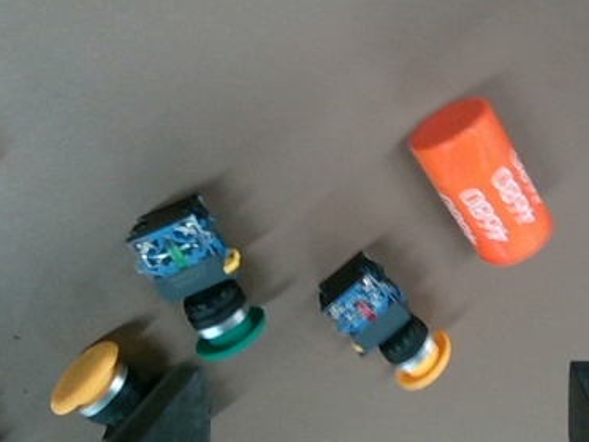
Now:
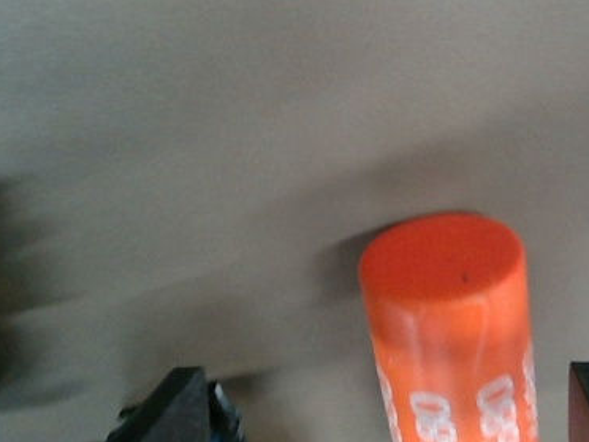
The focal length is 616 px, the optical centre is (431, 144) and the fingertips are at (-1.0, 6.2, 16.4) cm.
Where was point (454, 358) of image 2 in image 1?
[472, 165]
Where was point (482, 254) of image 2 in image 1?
[465, 112]
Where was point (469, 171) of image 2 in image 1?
[445, 77]
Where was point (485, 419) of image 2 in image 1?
[502, 193]
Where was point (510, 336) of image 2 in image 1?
[497, 146]
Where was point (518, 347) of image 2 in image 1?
[504, 151]
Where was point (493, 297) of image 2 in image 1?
[478, 128]
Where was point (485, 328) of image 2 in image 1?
[480, 145]
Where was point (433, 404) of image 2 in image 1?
[473, 195]
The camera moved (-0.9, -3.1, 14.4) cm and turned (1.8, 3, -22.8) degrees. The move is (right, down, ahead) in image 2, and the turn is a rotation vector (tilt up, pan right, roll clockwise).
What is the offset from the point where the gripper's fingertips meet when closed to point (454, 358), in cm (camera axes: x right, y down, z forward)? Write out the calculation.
Match in image 1: (472, 165)
Lens distortion: small
With the camera's turn undone = (472, 165) rotated by (-1.8, -3, 22.8) degrees = (425, 192)
Shift in y = 192 - 358 = -166 px
Pixels from centre = 192 - 144 = 48 px
Depth = (focal length * move down - pixels from centre * move ahead) / shift = (616 * (-3.1) - 48 * 14.4) / (-166) = (-1909.6 - 691.2) / (-166) = -2600.8 / (-166) = 15.7 cm
Right of the camera = (x - centre x) * depth / focal length = (454 - 431) * 15.7 / 616 = 0.6 cm
Down from the camera = (y - centre y) * depth / focal length = (358 - 144) * 15.7 / 616 = 5.5 cm
From the fingertips = (right, down, depth) - fingertips = (0.6, 5.5, 15.7) - (-1.0, 6.2, 16.4) = (1.6, -0.7, -0.7) cm
Between the fingers? yes
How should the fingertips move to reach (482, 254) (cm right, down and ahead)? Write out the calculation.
Match in image 1: (465, 112)
Lens distortion: small
With the camera's turn undone = (465, 112) rotated by (-1.8, -3, 22.8) degrees = (439, 140)
Shift in y = 140 - 254 = -114 px
Pixels from centre = 140 - 144 = -4 px
Depth = (focal length * move down - pixels from centre * move ahead) / shift = (616 * (-3.1) - (-4) * 14.4) / (-114) = (-1909.6 - (-57.6)) / (-114) = -1852 / (-114) = 16.2 cm
Right of the camera = (x - centre x) * depth / focal length = (482 - 431) * 16.2 / 616 = 1.3 cm
Down from the camera = (y - centre y) * depth / focal length = (254 - 144) * 16.2 / 616 = 2.9 cm
From the fingertips = (right, down, depth) - fingertips = (1.3, 2.9, 16.2) - (-1.0, 6.2, 16.4) = (2.3, -3.3, -0.2) cm
Between the fingers? no
